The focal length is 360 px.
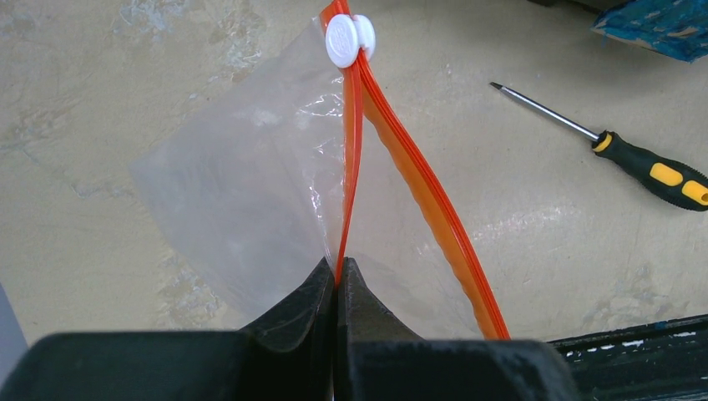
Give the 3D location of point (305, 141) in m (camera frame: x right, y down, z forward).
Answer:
(-0.047, -0.053, 0.317)

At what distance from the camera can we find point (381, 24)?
28.7cm

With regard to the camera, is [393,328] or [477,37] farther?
[477,37]

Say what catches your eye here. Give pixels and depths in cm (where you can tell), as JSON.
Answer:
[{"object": "bag", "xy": [242, 200], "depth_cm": 32.2}, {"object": "zipper", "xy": [417, 191]}]

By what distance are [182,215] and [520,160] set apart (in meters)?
0.301

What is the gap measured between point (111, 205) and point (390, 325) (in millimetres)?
336

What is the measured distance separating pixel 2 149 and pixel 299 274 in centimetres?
28.5

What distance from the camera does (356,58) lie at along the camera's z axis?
0.400ft

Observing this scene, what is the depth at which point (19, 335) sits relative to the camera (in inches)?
13.84

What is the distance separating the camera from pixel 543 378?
3.1 cm

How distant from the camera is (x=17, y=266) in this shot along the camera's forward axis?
1.107 ft

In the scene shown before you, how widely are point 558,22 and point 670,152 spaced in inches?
5.66

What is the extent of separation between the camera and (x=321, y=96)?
309 millimetres

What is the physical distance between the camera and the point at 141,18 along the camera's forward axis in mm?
292

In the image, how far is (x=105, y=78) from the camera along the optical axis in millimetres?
302

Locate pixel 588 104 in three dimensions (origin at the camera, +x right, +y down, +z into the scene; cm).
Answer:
(18.8, -8.0, 29.3)

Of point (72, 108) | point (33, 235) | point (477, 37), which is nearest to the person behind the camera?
point (477, 37)

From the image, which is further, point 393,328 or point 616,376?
point 616,376
